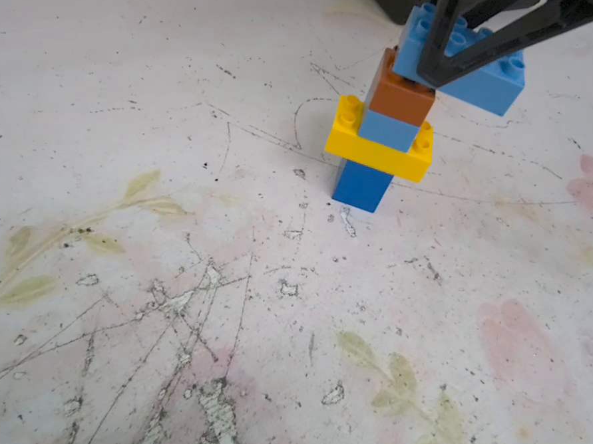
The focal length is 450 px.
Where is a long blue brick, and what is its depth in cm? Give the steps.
Pixel: (360, 183)
Edge pixels: (337, 178), (383, 194)
Size in the image = √((383 − 337)² + (194 − 178)²) = 49 px
Actual size ≈ 3.3 cm
Distance = focal length × actual size ÷ size in the image = 450 × 3.3 ÷ 49 = 30.3 cm
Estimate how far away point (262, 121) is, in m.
0.340
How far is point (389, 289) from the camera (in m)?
0.285
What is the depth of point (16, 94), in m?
0.302
